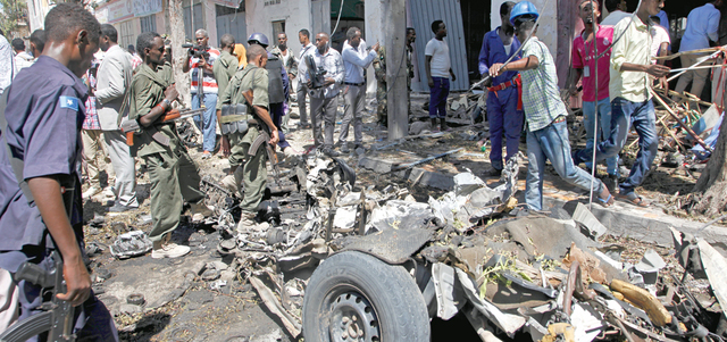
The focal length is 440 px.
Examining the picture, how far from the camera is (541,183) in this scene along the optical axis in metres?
4.18

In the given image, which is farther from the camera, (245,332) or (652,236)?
(652,236)

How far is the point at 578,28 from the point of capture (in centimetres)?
909

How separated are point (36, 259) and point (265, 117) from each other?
3013 millimetres

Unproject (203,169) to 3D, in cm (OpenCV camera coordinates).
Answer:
(-273, -2, 749)

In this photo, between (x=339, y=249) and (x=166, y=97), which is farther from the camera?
(x=166, y=97)

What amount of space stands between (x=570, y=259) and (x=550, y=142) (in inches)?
76.5

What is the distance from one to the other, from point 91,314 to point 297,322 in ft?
3.85

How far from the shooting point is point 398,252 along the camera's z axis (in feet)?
7.40

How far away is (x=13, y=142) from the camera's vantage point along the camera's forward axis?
70.0 inches

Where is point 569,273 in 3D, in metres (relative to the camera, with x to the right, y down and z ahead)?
(0.91, 0.45, 1.94)

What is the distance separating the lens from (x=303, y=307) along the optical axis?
2.53 metres

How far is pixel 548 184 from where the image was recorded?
5.43 metres

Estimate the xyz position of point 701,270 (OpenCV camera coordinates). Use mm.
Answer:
(1558, 461, 2021)

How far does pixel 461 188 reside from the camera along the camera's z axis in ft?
9.96

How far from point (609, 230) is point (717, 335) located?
2.62 meters

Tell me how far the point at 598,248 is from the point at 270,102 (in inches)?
207

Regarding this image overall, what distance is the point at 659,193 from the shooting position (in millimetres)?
4980

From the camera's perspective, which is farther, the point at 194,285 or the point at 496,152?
the point at 496,152

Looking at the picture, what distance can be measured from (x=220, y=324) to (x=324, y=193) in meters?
1.30

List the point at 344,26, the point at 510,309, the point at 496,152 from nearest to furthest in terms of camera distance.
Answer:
1. the point at 510,309
2. the point at 496,152
3. the point at 344,26

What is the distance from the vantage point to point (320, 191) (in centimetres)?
381

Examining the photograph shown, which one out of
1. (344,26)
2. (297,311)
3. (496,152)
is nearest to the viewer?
(297,311)
